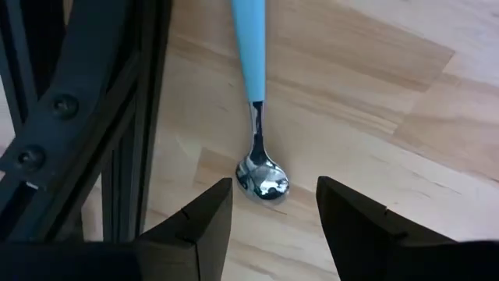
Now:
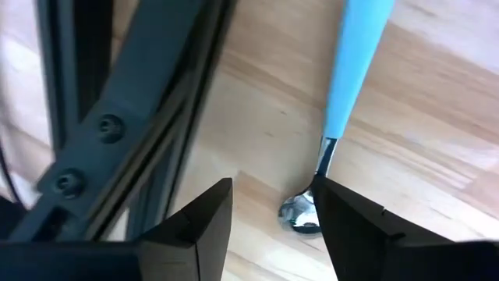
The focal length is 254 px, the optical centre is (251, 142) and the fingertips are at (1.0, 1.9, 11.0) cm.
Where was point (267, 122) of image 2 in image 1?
[217, 97]
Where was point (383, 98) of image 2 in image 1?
[311, 60]
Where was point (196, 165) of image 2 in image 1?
[162, 148]
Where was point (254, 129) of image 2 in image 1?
[207, 106]
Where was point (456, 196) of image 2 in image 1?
[390, 142]
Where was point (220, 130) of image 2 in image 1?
[178, 111]
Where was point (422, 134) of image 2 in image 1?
[350, 88]
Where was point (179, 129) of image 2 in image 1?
[137, 109]
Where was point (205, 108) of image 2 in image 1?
[161, 91]
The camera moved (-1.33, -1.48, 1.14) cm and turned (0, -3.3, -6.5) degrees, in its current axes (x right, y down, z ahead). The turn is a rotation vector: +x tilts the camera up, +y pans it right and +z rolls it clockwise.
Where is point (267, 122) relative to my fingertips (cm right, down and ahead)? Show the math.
In image 1: (217, 97)
Lens distortion: small
Without the rotation = (217, 97) rotated by (0, 3.3, 6.5) degrees = (237, 95)
Shift in x = 237 − 267 = -30 px
Pixels from centre = 237 − 251 = -14 px
Depth = (focal length × move right − pixels from centre × move ahead) / shift = (254 × (-1.33) − (-14) × 1.14) / (-30) = (-337.82 − (-15.96)) / (-30) = -321.86 / (-30) = 10.7 cm
Right of the camera = (x − centre x) × depth / focal length = (267 − 251) × 10.7 / 254 = 0.7 cm
Down from the camera = (y − centre y) × depth / focal length = (122 − 142) × 10.7 / 254 = -0.8 cm
Offset = (right, down, depth) − fingertips = (0.7, -0.8, 10.7) − (1.0, 1.9, 11.0) = (-0.3, -2.7, -0.3) cm
Between the fingers? no
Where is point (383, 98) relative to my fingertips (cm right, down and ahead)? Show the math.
In image 1: (311, 60)
Lens distortion: small
Without the rotation = (311, 60) rotated by (0, 3.3, 6.5) degrees = (336, 67)
Shift in x = 336 − 383 = -47 px
Pixels from centre = 336 − 251 = 85 px
Depth = (focal length × move right − pixels from centre × move ahead) / shift = (254 × (-1.33) − 85 × 1.14) / (-47) = (-337.82 − 96.9) / (-47) = -434.72 / (-47) = 9.2 cm
Right of the camera = (x − centre x) × depth / focal length = (383 − 251) × 9.2 / 254 = 4.8 cm
Down from the camera = (y − centre y) × depth / focal length = (98 − 142) × 9.2 / 254 = -1.6 cm
Offset = (right, down, depth) − fingertips = (4.8, -1.6, 9.2) − (1.0, 1.9, 11.0) = (3.8, -3.5, -1.8) cm
Between the fingers? no
